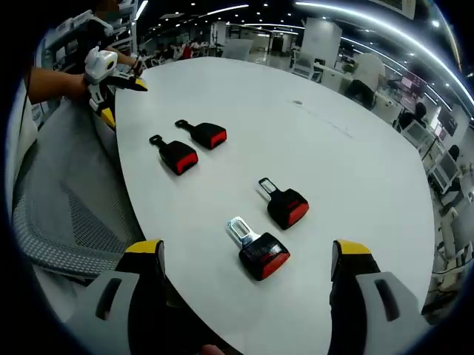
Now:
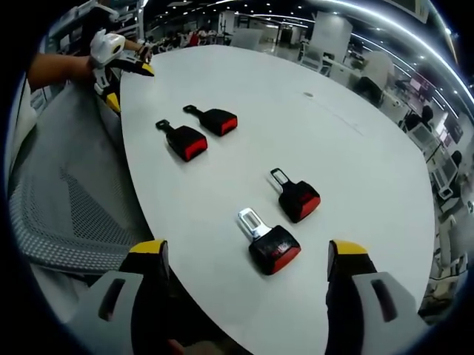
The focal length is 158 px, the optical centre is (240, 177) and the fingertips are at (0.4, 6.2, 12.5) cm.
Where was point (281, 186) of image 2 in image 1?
[269, 194]
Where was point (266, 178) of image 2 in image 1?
[255, 188]
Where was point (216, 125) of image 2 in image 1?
[206, 139]
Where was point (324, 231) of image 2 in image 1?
[313, 236]
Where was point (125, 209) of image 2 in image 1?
[122, 221]
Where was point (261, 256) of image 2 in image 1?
[251, 263]
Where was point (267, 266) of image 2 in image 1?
[257, 272]
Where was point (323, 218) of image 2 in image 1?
[313, 224]
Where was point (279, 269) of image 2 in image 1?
[269, 275]
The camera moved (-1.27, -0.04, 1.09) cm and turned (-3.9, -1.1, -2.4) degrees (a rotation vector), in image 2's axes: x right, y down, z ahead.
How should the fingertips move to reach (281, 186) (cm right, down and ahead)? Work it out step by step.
Same point in image 1: (269, 194)
Lens distortion: small
With the camera's turn undone = (269, 194) rotated by (3.9, 1.1, 2.4) degrees = (271, 184)
Disparity in x = 271 - 281 = -10 px
Pixels from centre = 271 - 240 = 31 px
Depth = (focal length × move right - pixels from centre × move ahead) / disparity = (158 × (-1.27) - 31 × 1.09) / (-10) = (-200.66 - 33.79) / (-10) = -234.45 / (-10) = 23.4 cm
Right of the camera = (x - centre x) × depth / focal length = (281 - 240) × 23.4 / 158 = 6.1 cm
Down from the camera = (y - centre y) × depth / focal length = (186 - 177) × 23.4 / 158 = 1.3 cm
From the fingertips = (right, down, depth) - fingertips = (6.1, 1.3, 23.4) - (0.4, 6.2, 12.5) = (5.7, -4.9, 10.9) cm
Between the fingers? no
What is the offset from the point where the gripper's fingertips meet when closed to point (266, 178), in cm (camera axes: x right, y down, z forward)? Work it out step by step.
Same point in image 1: (255, 188)
Lens distortion: small
With the camera's turn undone = (255, 188) rotated by (3.9, 1.1, 2.4) degrees = (258, 178)
Disparity in x = 258 - 266 = -8 px, too small to triangulate
Estimated depth ≈ 26.1 cm
Right of the camera = (x - centre x) × depth / focal length = (266 - 240) × 26.1 / 158 = 4.3 cm
Down from the camera = (y - centre y) × depth / focal length = (178 - 177) × 26.1 / 158 = 0.2 cm
From the fingertips = (right, down, depth) - fingertips = (4.3, 0.2, 26.1) - (0.4, 6.2, 12.5) = (3.9, -6.0, 13.6) cm
Between the fingers? no
